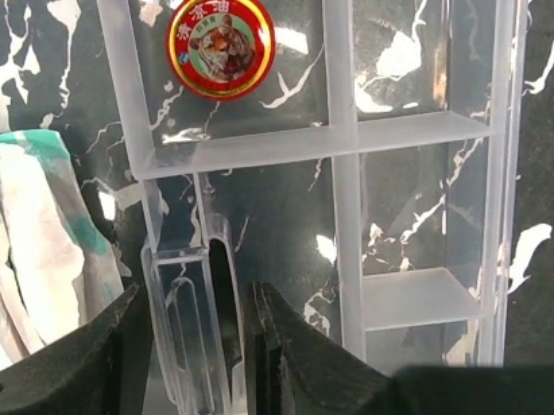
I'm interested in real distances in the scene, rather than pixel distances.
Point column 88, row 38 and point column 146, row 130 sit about 2.6 cm from each other.
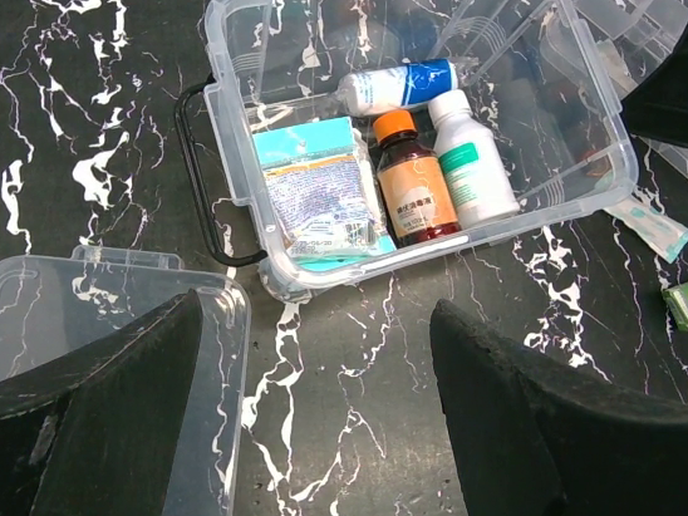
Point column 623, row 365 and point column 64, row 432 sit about 42.0 cm from each other.
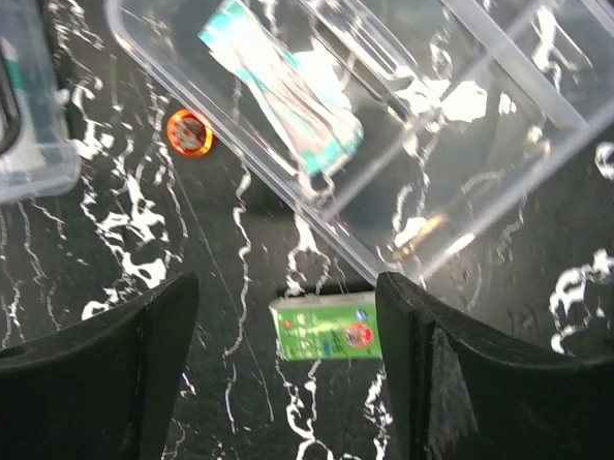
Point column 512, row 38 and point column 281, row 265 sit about 16.6 cm from each other.
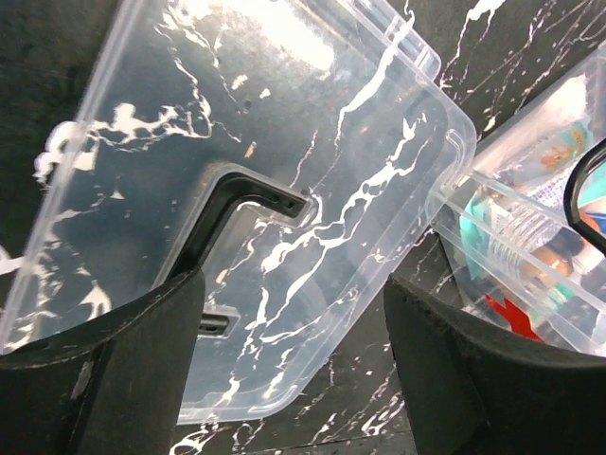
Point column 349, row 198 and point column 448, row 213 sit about 6.6 cm from each other.
